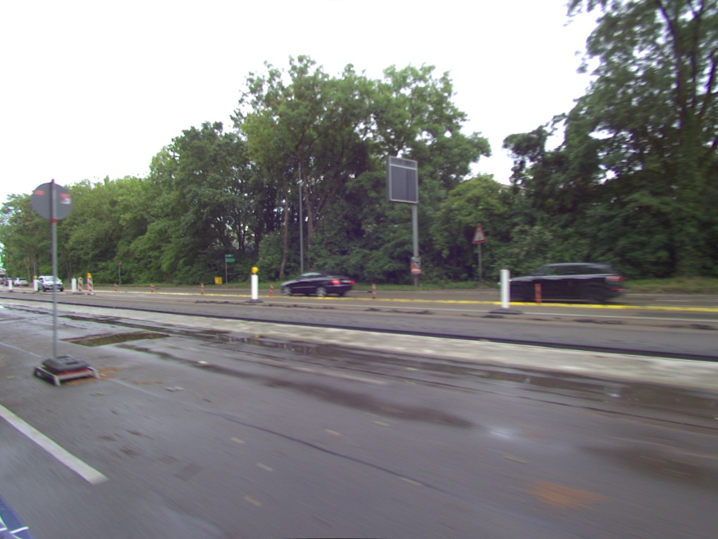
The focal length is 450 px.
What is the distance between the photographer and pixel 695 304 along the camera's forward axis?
14713 mm

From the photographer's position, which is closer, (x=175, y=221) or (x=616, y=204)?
(x=616, y=204)

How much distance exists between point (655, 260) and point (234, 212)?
30.2 meters

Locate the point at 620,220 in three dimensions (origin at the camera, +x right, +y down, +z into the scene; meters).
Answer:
(12.10, -2.20, 21.36)

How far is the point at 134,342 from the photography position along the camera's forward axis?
31.7 feet

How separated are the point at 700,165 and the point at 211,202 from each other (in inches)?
1326

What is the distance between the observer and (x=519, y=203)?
26494 mm

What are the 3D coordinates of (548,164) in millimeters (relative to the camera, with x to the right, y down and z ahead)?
(10625, -5734, 25750)

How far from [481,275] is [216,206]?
23.8 meters

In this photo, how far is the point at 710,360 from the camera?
671cm

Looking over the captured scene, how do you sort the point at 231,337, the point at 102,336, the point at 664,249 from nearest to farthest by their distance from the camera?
the point at 231,337 → the point at 102,336 → the point at 664,249

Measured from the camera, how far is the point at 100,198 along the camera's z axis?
5837 cm

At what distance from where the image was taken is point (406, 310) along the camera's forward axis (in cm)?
1458

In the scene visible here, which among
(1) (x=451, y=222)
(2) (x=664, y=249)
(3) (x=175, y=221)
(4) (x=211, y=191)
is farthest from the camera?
(3) (x=175, y=221)

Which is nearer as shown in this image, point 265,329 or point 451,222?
point 265,329

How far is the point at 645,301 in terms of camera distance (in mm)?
16193

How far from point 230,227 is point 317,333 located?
4156cm

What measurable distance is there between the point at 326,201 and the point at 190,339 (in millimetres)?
29716

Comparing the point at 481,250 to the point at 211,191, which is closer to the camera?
the point at 481,250

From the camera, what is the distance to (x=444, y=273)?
2734 cm

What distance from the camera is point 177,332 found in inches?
453

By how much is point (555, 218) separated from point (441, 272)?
6.85 meters

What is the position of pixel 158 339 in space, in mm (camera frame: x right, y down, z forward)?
(-4618, 1574, 10097)
